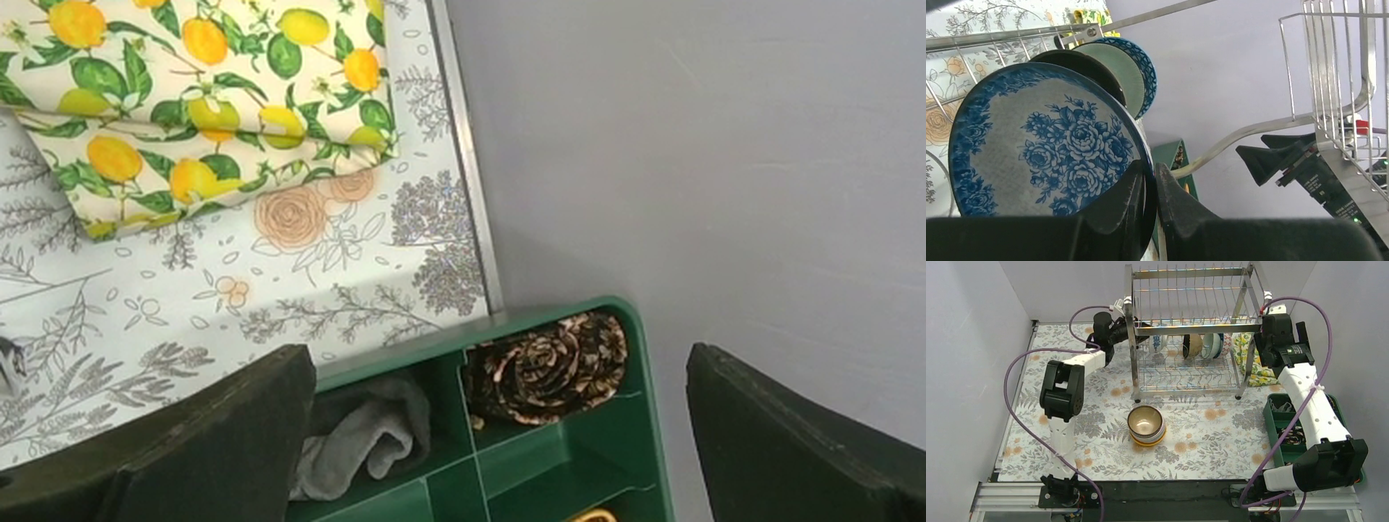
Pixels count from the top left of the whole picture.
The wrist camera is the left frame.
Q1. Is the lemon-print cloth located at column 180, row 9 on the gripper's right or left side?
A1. left

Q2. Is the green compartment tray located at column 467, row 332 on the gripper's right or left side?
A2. left

